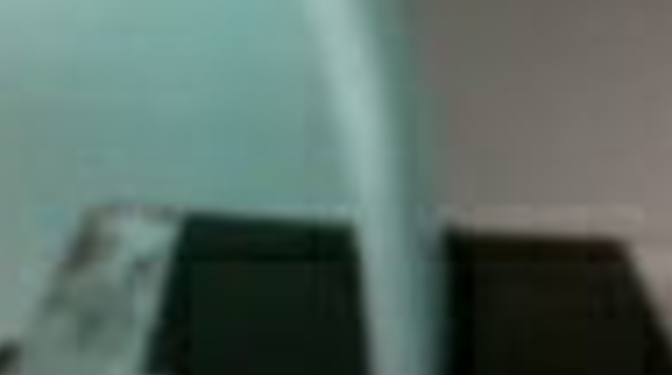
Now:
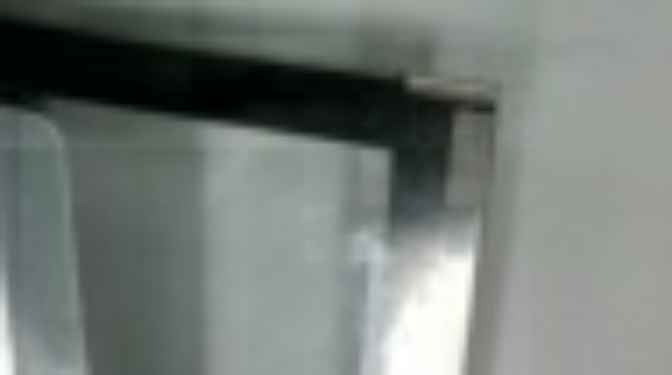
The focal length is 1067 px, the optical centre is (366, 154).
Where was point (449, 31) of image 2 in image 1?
out of view
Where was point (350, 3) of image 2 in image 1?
out of view
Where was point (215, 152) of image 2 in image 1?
out of view
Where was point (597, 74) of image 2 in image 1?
out of view
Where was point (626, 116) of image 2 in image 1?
out of view
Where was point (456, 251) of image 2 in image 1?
out of view
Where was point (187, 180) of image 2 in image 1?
out of view
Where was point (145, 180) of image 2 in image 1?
out of view
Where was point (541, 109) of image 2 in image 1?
out of view
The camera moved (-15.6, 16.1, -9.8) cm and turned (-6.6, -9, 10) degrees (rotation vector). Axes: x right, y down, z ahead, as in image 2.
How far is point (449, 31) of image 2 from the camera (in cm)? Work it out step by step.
Match in image 1: out of view, so can't triangulate
Depth ~ 34.7 cm
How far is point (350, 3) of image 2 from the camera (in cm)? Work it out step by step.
Match in image 1: out of view, so can't triangulate
Depth ~ 34.8 cm
